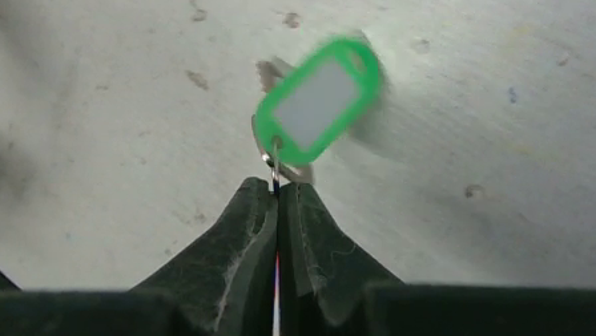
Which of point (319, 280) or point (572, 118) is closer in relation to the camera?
point (319, 280)

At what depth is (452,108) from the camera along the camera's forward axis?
16.9cm

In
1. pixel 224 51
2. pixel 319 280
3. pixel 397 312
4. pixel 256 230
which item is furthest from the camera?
pixel 224 51

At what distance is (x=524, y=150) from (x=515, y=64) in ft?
0.081

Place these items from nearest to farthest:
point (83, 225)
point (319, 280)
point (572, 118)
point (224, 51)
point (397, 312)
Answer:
1. point (397, 312)
2. point (319, 280)
3. point (572, 118)
4. point (224, 51)
5. point (83, 225)

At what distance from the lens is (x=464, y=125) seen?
17.0 centimetres

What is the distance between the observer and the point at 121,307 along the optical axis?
3.4 centimetres

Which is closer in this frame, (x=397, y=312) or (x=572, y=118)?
(x=397, y=312)

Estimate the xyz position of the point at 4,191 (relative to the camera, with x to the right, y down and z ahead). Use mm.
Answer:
(-142, 11, 279)

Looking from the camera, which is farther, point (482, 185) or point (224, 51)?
point (224, 51)

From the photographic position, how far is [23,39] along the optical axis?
0.798 ft

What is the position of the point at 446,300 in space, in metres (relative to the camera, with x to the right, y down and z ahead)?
(0.009, 0.008, 0.035)

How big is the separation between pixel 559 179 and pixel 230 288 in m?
0.118

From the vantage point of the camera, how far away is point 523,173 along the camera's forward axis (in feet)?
0.545

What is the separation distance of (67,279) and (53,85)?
9.4 cm

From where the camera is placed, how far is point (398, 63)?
0.173 meters

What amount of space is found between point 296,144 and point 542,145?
0.226 feet

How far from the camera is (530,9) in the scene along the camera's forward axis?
0.499 ft

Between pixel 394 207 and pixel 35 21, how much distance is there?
0.167 m

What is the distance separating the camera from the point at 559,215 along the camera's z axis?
0.165 metres

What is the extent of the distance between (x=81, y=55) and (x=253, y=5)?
0.276ft

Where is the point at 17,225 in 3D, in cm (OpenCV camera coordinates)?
(-13.7, 2.8, 28.2)

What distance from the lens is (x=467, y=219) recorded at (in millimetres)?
178
